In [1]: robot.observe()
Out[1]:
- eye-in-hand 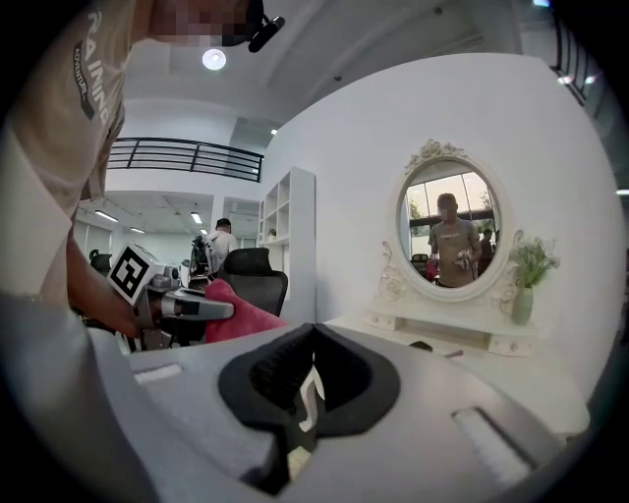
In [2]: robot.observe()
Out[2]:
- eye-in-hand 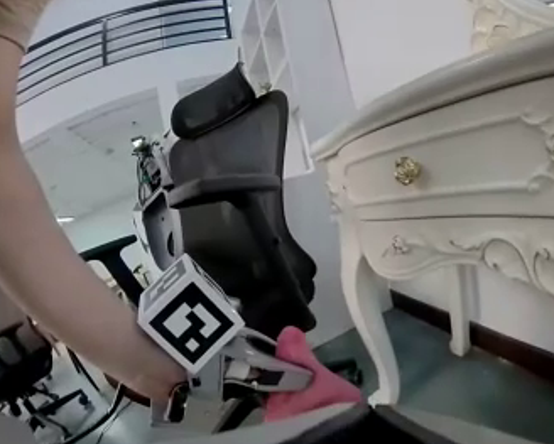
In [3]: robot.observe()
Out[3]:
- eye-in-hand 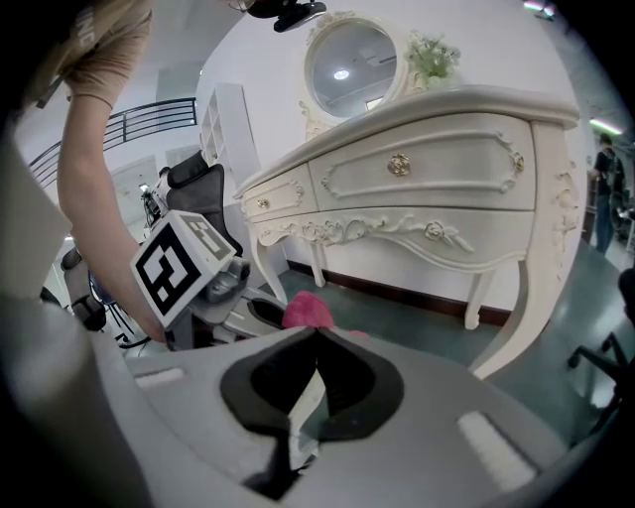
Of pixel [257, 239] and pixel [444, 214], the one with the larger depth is pixel [257, 239].
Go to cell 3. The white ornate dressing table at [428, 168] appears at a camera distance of 16 centimetres.
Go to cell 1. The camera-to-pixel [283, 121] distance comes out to 333 centimetres.
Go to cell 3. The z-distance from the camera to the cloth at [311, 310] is 16 centimetres.
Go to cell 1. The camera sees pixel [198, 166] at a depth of 237 centimetres.
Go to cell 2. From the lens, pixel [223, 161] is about 92 centimetres away.
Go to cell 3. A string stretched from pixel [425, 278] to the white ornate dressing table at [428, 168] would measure 66 centimetres.
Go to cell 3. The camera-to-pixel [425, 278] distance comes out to 65 centimetres.
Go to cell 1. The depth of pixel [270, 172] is 250 centimetres.
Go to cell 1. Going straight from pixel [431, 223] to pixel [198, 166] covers 387 centimetres.
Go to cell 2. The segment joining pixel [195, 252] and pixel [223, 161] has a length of 32 centimetres.
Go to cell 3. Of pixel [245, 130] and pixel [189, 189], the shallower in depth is pixel [189, 189].
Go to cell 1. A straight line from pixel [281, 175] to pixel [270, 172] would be 61 centimetres long.
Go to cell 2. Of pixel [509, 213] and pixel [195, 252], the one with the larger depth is pixel [195, 252].
